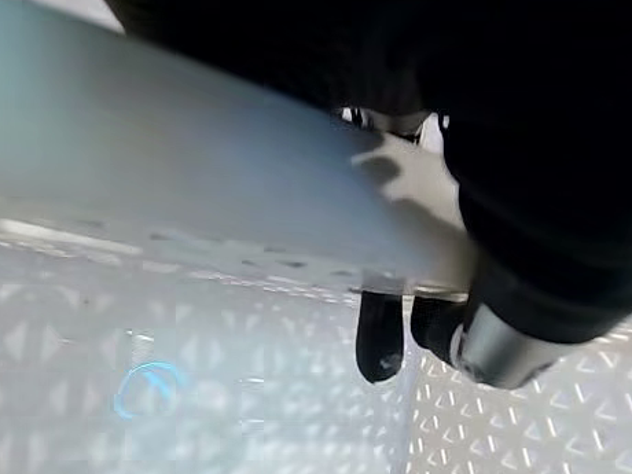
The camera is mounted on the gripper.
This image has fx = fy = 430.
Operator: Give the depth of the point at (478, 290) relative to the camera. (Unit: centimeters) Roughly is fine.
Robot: 8 cm
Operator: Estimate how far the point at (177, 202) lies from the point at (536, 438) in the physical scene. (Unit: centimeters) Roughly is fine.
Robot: 18 cm
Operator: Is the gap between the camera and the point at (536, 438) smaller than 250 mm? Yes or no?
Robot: yes
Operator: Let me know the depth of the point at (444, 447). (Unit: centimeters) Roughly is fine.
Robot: 22 cm
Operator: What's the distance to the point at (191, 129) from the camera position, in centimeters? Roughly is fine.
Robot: 7 cm
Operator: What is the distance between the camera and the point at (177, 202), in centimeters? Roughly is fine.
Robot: 7 cm
